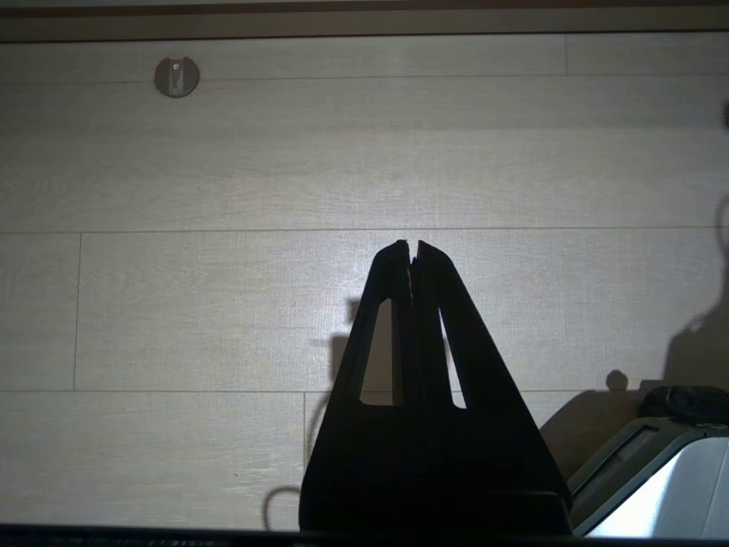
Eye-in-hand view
Q1. camera to pixel (171, 321) distance pls
No need to be exact.
A1. approx. 0.60 m

Q2. What depth does the camera see pixel (557, 113) at? No need to be exact.
A2. approx. 0.62 m

Q3. From the camera, how far is pixel (592, 145)? No need to be exact.
A3. approx. 0.61 m

Q4. What's the camera's distance to pixel (368, 125)? No need to be exact.
A4. approx. 0.62 m

Q5. Checking: how far is pixel (377, 30) from my camera right now? No need to be exact.
A5. approx. 0.62 m

